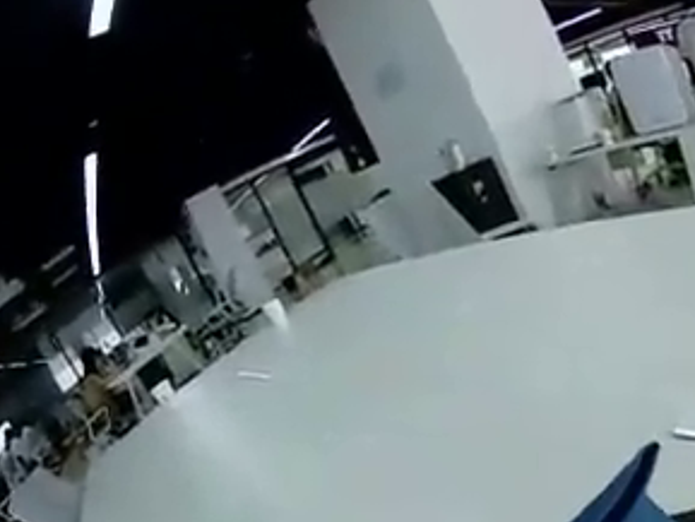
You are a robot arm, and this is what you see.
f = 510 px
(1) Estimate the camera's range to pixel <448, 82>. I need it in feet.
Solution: That's 8.8 ft.
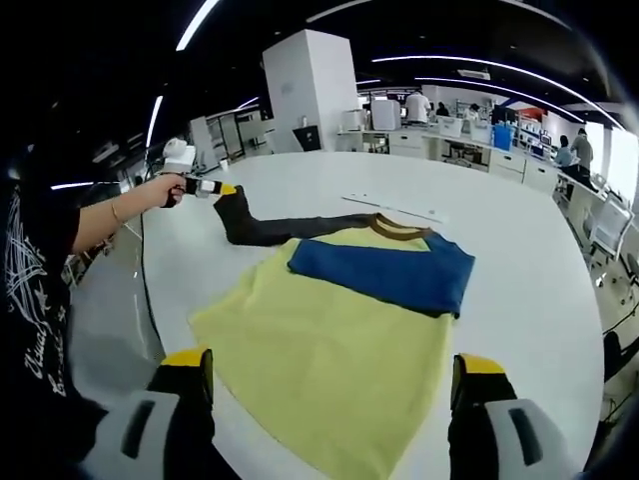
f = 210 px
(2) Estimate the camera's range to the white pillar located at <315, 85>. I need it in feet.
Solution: That's 6.9 ft.
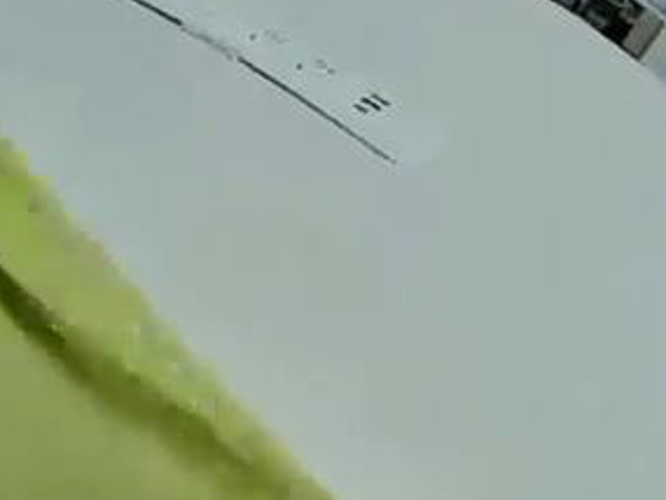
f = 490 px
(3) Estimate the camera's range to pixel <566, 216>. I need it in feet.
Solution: That's 0.9 ft.
